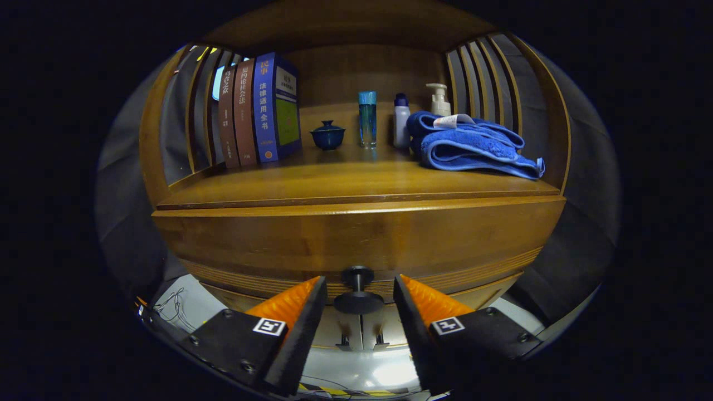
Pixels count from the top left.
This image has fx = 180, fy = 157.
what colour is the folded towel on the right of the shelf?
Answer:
bright blue
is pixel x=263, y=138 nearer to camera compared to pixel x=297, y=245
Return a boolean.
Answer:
false
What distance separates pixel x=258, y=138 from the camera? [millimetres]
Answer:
About 287 millimetres from the camera.
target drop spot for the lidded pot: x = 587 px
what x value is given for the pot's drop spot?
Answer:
587 px
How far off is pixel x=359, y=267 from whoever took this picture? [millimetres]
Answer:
Around 145 millimetres.
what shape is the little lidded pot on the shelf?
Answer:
it's a rounded bowl shape with a domed lid and a small knob on top.
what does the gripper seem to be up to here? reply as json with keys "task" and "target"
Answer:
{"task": "reaching to pull open a drawer", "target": "drawer knob"}
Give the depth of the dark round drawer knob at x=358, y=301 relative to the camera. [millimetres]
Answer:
Maybe 118 millimetres.
